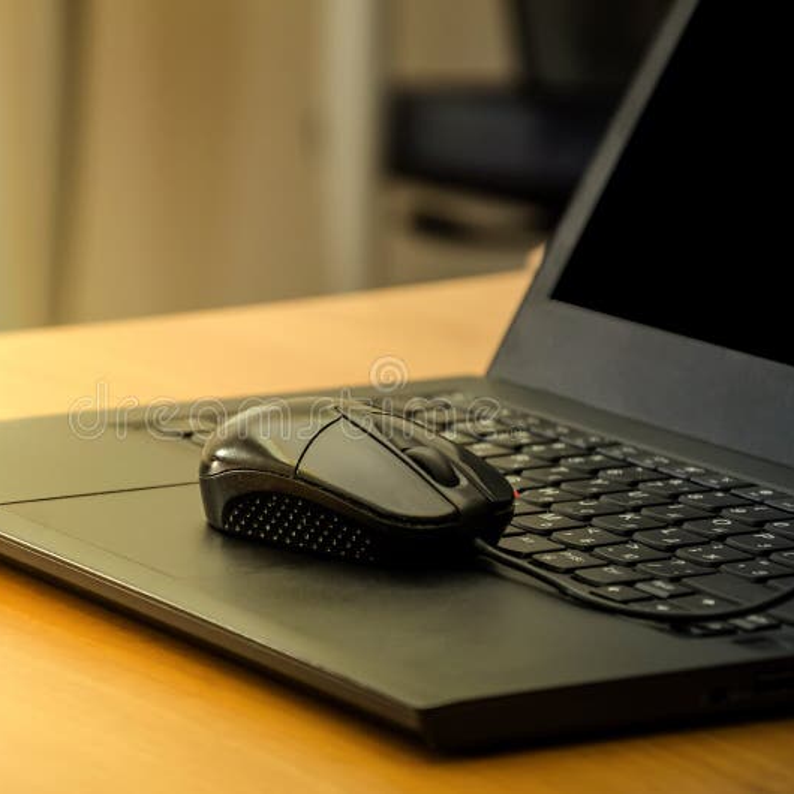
Prompt: what is distance between the keyboard key near 730,588 and the laptop touchpad near 153,532
I need it in millimeters. Number only.
Response: 169

